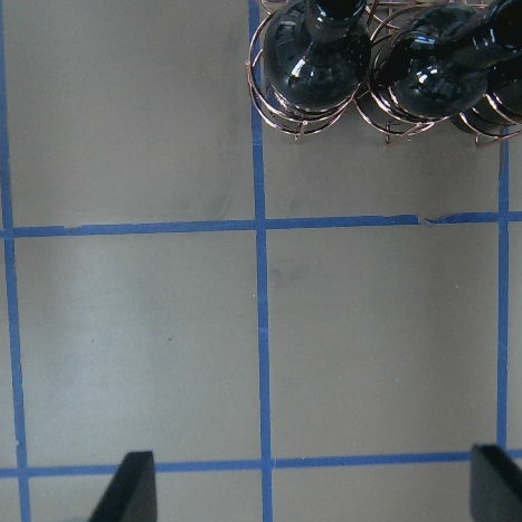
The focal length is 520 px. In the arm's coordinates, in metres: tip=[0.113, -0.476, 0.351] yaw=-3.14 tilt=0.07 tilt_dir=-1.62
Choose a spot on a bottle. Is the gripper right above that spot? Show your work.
Bottle: pixel (316, 27)
Going straight down, the gripper lands at: (283, 319)
Gap right in the image ≈ 0.013 m
Gap up in the image ≈ 0.177 m
Image right, in the arm's axes = (cos(yaw), sin(yaw)) = (cos(-3.14), sin(-3.14)) = (-1.000, -0.002)
Image up, in the arm's axes = (-sin(yaw), cos(yaw)) = (0.002, -1.000)
Move = gap right · image right + gap up · image up = 0.013 · (-1.000, -0.002) + 0.177 · (0.002, -1.000) = (-0.013, -0.177) m
Goal = tip + move = (0.113, -0.476) + (-0.013, -0.177) = (0.100, -0.653) m
Length of the move = √((-0.013)² + (-0.177)²) = 0.177 m
Lined up (within 0.02 m)? 0.177 ≥ 0.02, so no
